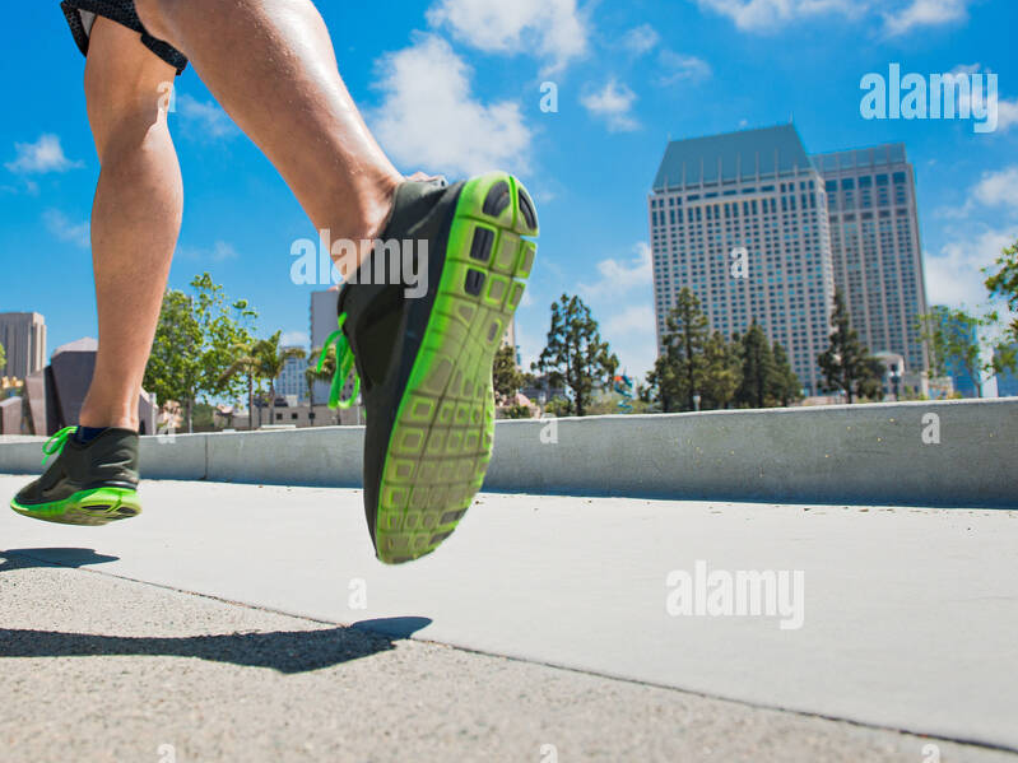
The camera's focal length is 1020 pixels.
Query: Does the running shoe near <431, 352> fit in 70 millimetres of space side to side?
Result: no
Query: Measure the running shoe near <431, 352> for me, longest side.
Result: about 27 centimetres
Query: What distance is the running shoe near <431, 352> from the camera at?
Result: about 69 centimetres
